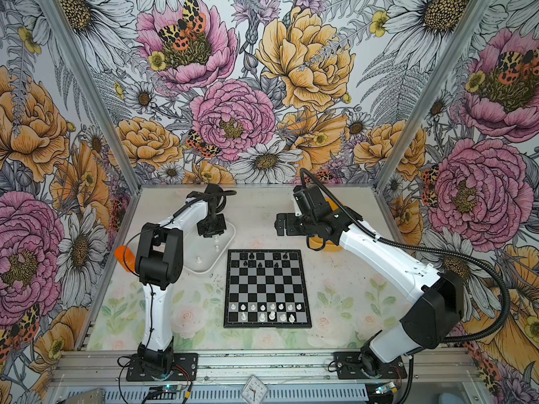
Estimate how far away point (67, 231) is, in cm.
80.9
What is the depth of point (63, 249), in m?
0.789
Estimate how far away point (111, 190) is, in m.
1.074
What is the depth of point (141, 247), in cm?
57.8
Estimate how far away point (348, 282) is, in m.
0.930
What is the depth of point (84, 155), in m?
0.902
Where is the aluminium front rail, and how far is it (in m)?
(298, 367), 0.766 m
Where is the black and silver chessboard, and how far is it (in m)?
(271, 292), 0.888 m
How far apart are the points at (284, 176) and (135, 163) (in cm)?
70.8
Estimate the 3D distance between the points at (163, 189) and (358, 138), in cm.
93.1
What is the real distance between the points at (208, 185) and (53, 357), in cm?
67.9
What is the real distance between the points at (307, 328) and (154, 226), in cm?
58.5
